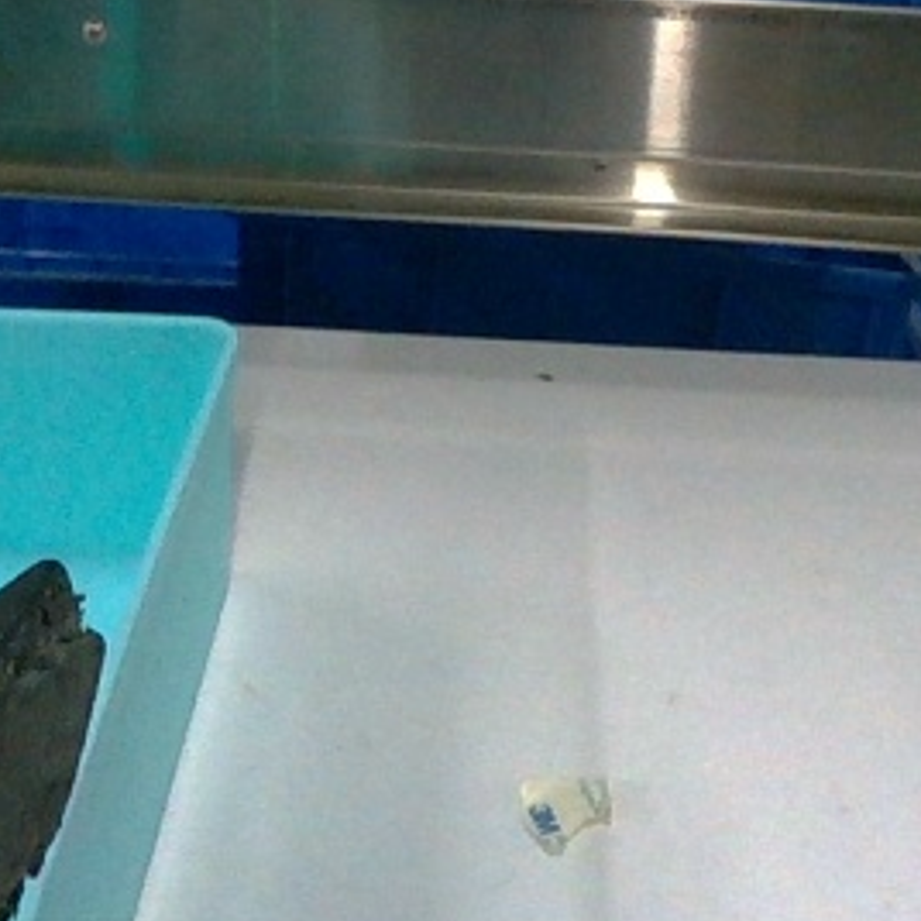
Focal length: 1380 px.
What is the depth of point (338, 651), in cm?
45.8
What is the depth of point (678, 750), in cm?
42.8
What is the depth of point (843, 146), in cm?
55.2
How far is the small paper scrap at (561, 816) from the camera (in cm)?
40.6
